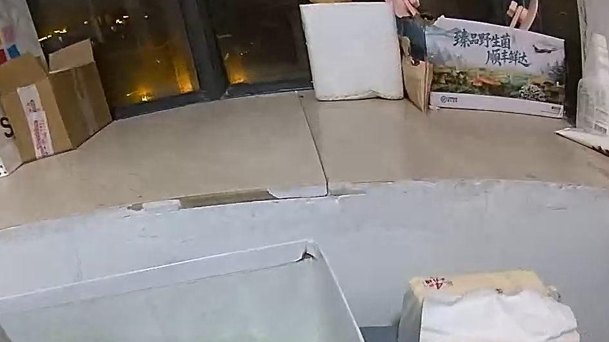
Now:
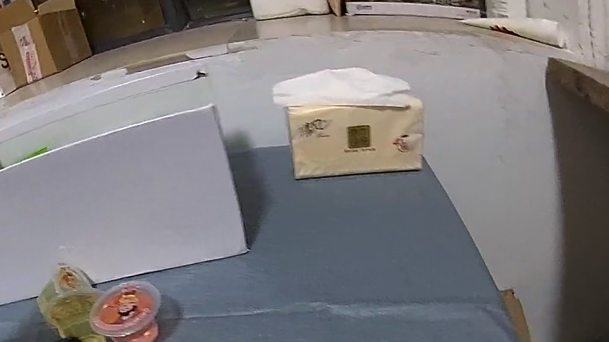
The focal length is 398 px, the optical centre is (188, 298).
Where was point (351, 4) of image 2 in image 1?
[435, 95]
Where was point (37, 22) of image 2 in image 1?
[47, 84]
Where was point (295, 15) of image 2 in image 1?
[363, 97]
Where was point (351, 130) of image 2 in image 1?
out of view
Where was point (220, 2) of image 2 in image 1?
[264, 64]
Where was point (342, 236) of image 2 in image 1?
out of view
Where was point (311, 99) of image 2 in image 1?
out of view
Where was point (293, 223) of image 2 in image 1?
out of view
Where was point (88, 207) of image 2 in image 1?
out of view
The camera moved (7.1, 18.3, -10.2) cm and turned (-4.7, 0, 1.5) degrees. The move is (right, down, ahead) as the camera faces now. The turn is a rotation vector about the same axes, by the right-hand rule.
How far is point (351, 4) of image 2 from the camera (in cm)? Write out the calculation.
Match in image 1: (435, 95)
Lens distortion: too large to triangulate
Depth ≈ 53.9 cm
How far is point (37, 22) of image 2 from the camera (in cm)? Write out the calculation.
Match in image 1: (47, 84)
Lens distortion: too large to triangulate
Depth ≈ 67.1 cm
